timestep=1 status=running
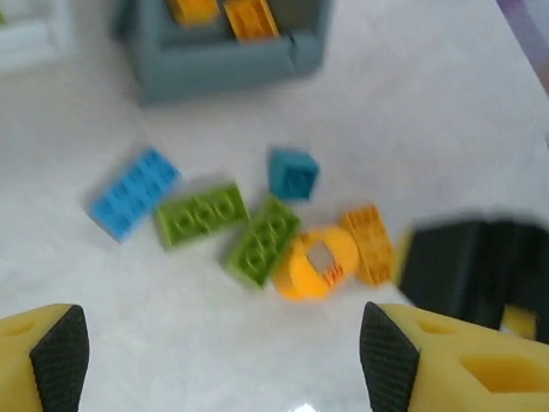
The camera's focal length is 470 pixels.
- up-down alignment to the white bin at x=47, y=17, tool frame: 13 mm up.
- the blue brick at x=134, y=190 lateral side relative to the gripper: Left.
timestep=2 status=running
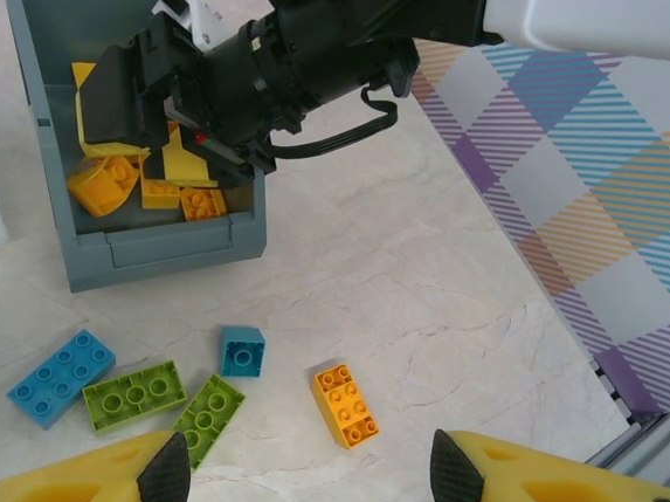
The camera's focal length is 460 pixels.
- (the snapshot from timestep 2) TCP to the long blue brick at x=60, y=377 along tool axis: 183 mm.
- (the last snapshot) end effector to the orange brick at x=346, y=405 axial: 222 mm.
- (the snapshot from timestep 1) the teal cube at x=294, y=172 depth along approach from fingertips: 259 mm.
